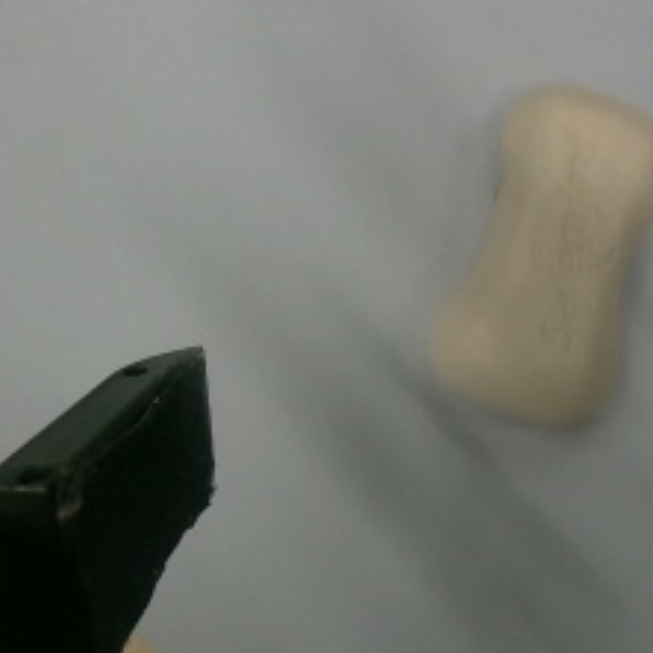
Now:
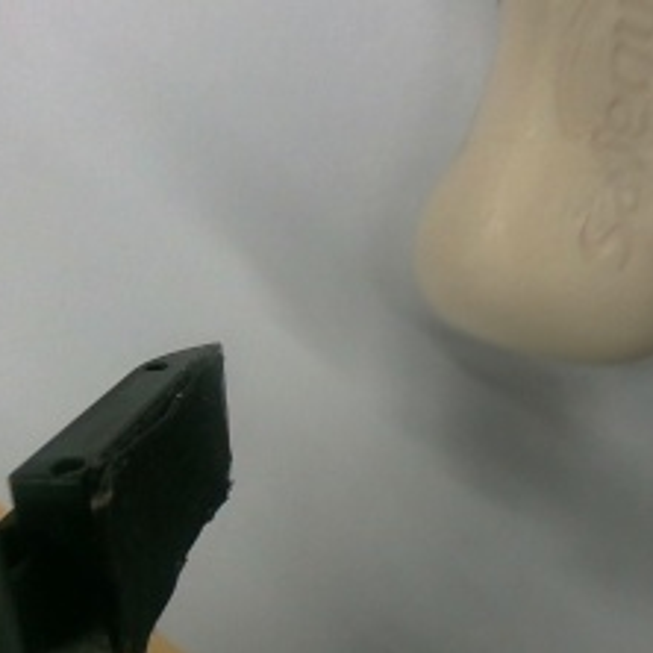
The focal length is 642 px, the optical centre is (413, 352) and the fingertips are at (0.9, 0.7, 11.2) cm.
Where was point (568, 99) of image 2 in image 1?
[537, 248]
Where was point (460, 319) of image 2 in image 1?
[456, 378]
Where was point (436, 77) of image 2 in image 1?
[446, 236]
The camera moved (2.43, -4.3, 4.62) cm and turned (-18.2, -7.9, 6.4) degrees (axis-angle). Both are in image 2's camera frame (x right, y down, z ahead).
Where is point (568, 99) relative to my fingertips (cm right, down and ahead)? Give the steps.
In image 1: (537, 248)
Lens distortion: small
Without the rotation = (537, 248) rotated by (18.2, 7.9, -6.4) degrees = (626, -11)
Shift in y = -11 - 99 = -110 px
Pixels from centre = -11 - 352 = -363 px
Depth = (focal length * move down - pixels from centre * move ahead) / shift = (642 * (-4.3) - (-363) * 4.62) / (-110) = (-2760.6 - (-1677.06)) / (-110) = -1083.54 / (-110) = 9.9 cm
Right of the camera = (x - centre x) * depth / focal length = (568 - 413) * 9.9 / 642 = 2.4 cm
Down from the camera = (y - centre y) * depth / focal length = (99 - 352) * 9.9 / 642 = -3.9 cm
Offset = (right, down, depth) - fingertips = (2.4, -3.9, 9.9) - (0.9, 0.7, 11.2) = (1.5, -4.6, -1.3) cm
Would closing now pinch that exact spot? no
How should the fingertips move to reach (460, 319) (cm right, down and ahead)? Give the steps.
In image 1: (456, 378)
Lens distortion: small
Without the rotation = (456, 378) rotated by (18.2, 7.9, -6.4) degrees = (541, 157)
Shift in y = 157 - 319 = -162 px
Pixels from centre = 157 - 352 = -195 px
Depth = (focal length * move down - pixels from centre * move ahead) / shift = (642 * (-4.3) - (-195) * 4.62) / (-162) = (-2760.6 - (-900.9)) / (-162) = -1859.7 / (-162) = 11.5 cm
Right of the camera = (x - centre x) * depth / focal length = (460 - 413) * 11.5 / 642 = 0.8 cm
Down from the camera = (y - centre y) * depth / focal length = (319 - 352) * 11.5 / 642 = -0.6 cm
Offset = (right, down, depth) - fingertips = (0.8, -0.6, 11.5) - (0.9, 0.7, 11.2) = (-0.1, -1.3, 0.3) cm
Would closing now pinch that exact spot? maybe
